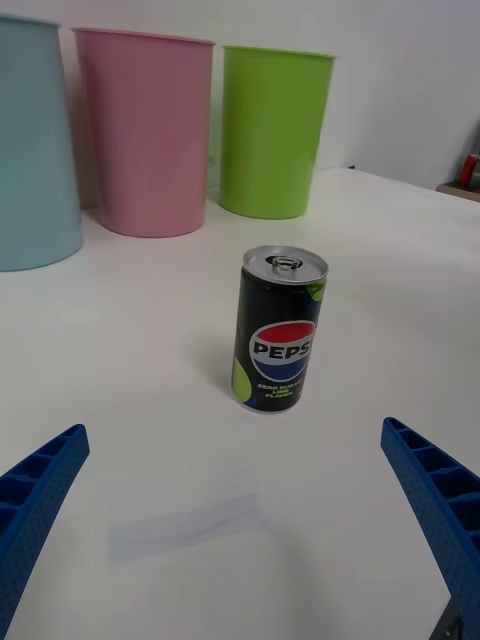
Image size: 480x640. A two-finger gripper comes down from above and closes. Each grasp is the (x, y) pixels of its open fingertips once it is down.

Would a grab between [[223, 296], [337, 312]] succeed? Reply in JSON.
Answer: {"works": true}

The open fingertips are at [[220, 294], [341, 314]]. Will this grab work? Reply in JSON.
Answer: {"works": true}

